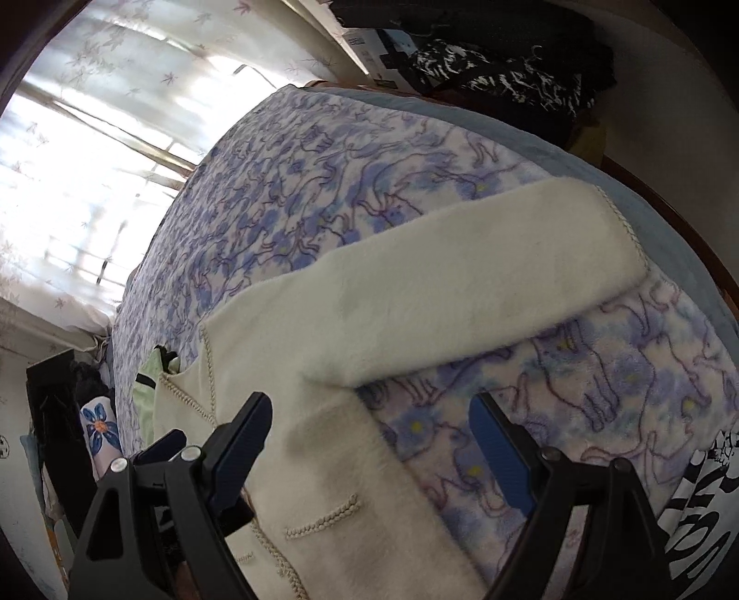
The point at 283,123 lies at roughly 0.58 metres from the camera.
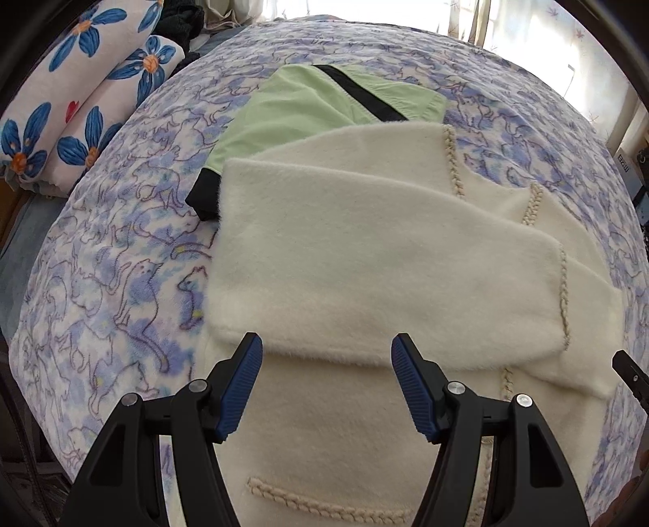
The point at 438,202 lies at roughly 0.22 metres from the camera.
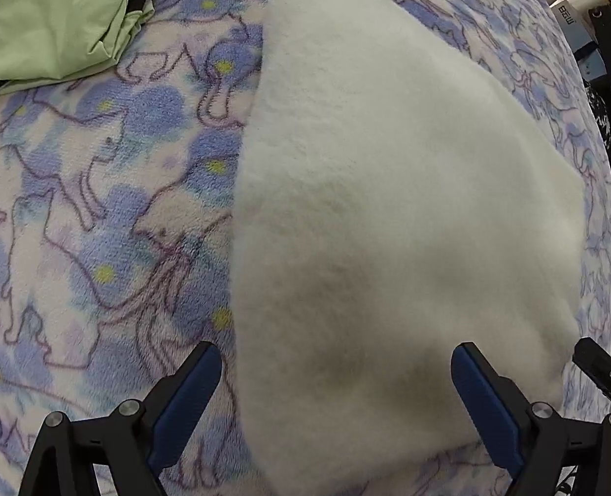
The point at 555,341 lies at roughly 0.17 metres from the camera.
